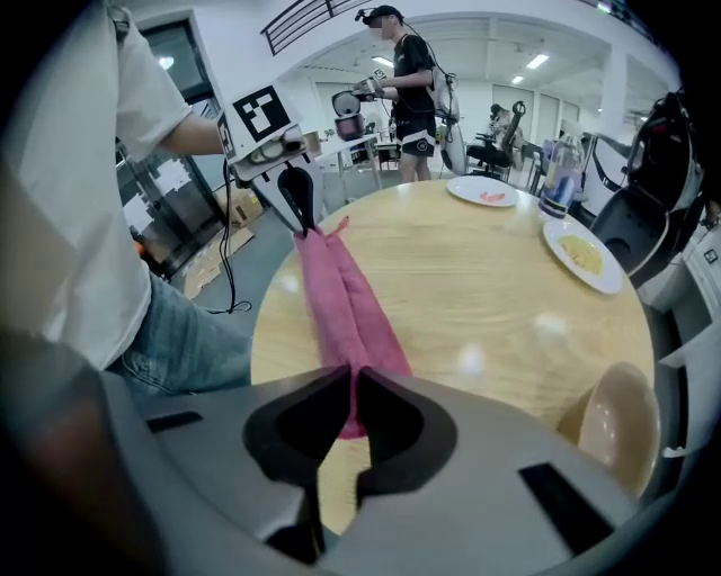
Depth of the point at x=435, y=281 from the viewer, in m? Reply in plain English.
From where the picture was taken, the point at x=435, y=281 is about 0.181 meters away.
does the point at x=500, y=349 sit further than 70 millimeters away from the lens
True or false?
true
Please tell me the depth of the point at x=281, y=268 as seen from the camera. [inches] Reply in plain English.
The z-distance from the camera to the point at x=281, y=268 is 10.7 inches.
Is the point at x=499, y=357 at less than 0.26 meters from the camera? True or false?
true
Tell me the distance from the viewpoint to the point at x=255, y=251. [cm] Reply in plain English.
Along the camera's viewing axis, the point at x=255, y=251 is 184.8 centimeters out.
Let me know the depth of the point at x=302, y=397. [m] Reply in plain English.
The range from the camera to the point at x=302, y=397 is 0.062 meters.
